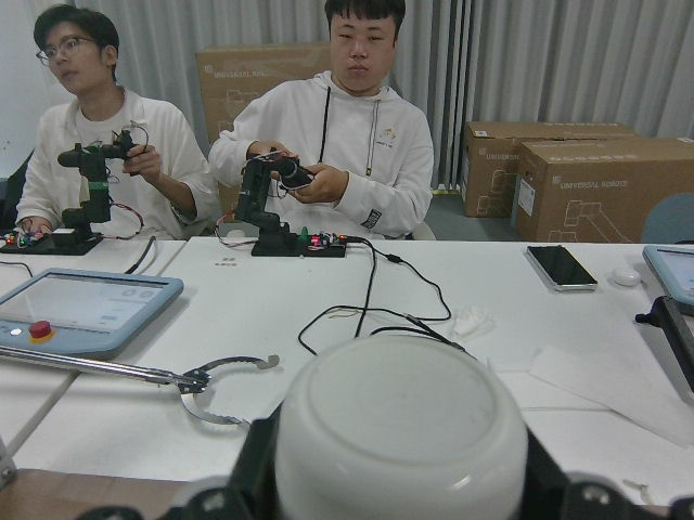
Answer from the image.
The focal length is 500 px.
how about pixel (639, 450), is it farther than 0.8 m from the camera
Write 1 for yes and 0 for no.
0
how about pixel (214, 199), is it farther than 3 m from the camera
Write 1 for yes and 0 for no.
0
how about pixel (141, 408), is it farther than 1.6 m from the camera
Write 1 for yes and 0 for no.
0
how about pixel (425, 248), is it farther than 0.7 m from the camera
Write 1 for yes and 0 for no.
1
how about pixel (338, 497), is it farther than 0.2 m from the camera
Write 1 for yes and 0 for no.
0
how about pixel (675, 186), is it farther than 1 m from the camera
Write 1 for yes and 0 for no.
1
